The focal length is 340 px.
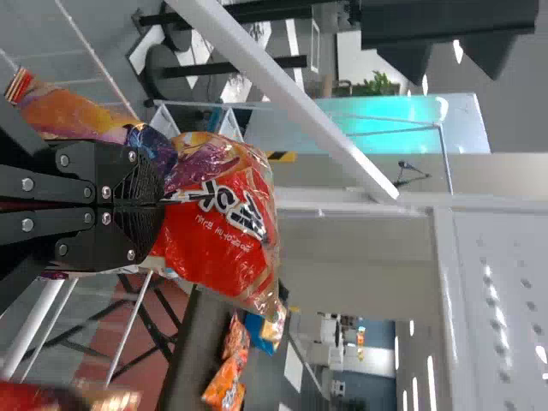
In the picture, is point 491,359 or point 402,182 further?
point 402,182

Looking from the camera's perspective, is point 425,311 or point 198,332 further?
point 425,311

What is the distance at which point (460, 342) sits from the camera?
0.732 ft

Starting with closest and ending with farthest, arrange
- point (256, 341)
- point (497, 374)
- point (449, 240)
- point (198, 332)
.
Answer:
1. point (497, 374)
2. point (449, 240)
3. point (198, 332)
4. point (256, 341)

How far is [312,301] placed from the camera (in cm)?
208.4

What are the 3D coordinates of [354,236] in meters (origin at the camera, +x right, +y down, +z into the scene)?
(0.364, 0.159, 1.615)

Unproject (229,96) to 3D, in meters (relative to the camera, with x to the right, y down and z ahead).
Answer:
(-0.443, -0.994, 3.116)

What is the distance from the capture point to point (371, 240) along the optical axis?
158.7cm

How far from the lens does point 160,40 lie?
1999 millimetres

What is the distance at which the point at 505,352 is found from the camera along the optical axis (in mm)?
216

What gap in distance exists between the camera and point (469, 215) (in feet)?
0.91

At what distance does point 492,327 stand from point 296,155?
1864 millimetres

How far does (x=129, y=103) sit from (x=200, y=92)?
851 mm

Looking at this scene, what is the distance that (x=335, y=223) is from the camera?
166.8 centimetres

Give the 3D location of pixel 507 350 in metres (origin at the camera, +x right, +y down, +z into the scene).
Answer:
(0.148, 0.095, 0.216)

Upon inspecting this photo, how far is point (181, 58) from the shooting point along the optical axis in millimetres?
2273

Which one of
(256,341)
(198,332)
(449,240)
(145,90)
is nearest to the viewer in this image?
(449,240)

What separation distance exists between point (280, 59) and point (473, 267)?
1702 mm

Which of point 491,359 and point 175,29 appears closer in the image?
point 491,359

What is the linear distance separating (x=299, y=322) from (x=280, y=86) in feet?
20.57

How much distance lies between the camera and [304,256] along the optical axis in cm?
163.9

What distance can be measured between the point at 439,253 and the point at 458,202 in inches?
2.09

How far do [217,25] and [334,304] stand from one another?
2047 millimetres
